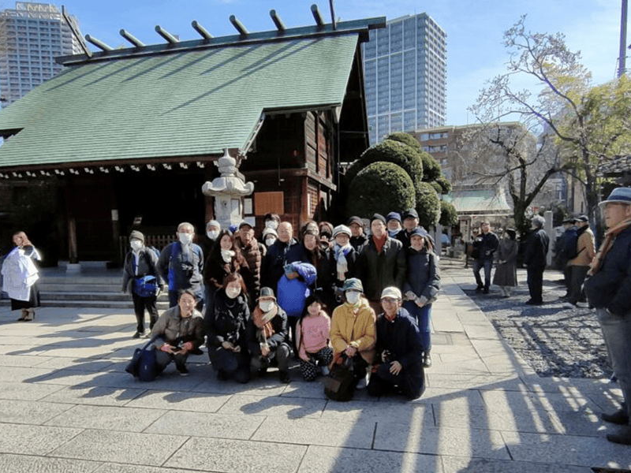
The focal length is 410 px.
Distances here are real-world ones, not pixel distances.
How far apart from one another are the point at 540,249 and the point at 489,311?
5.95ft

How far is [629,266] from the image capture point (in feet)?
10.4

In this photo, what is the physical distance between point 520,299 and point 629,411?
702 centimetres

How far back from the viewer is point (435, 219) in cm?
1622

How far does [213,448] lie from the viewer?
10.6ft

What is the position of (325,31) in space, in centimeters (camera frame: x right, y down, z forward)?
(33, -718, 1446)

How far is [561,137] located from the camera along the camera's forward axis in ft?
47.6

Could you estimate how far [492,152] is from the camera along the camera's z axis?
20.0 meters

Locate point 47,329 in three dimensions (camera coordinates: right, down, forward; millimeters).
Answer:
(-4834, 1687, 7288)

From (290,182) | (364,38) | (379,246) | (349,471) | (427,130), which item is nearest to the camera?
(349,471)

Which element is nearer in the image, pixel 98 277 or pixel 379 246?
pixel 379 246

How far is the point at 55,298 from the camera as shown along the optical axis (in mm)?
9678

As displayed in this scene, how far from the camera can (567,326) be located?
7142mm

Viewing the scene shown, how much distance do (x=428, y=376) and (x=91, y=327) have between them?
6.03 meters

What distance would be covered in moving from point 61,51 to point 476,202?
99.4 feet

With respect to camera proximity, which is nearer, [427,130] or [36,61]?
[36,61]

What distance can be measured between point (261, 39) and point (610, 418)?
48.9 ft

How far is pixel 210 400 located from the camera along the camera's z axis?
4145 mm

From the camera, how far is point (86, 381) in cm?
473

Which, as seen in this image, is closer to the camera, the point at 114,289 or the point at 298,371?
the point at 298,371

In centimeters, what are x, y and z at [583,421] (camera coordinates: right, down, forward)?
(230, 159, 364)

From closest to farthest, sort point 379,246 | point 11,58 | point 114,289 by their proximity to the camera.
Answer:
1. point 379,246
2. point 114,289
3. point 11,58

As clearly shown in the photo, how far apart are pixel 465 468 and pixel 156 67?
50.8ft
